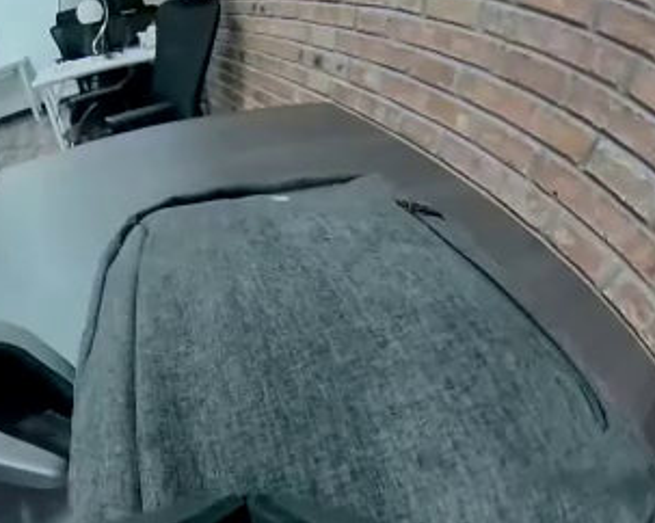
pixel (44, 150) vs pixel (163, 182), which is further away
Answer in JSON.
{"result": "pixel (44, 150)"}

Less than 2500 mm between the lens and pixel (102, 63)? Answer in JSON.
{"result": true}

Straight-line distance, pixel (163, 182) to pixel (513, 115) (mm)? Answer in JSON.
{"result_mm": 543}

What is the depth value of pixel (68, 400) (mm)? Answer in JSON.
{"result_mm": 157}

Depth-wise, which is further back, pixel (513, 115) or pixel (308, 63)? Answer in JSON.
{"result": "pixel (308, 63)"}

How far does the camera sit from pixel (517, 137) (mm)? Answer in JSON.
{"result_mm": 504}

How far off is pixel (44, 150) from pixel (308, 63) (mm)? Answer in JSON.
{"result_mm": 2704}

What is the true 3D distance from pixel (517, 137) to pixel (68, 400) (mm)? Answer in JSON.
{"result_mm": 648}

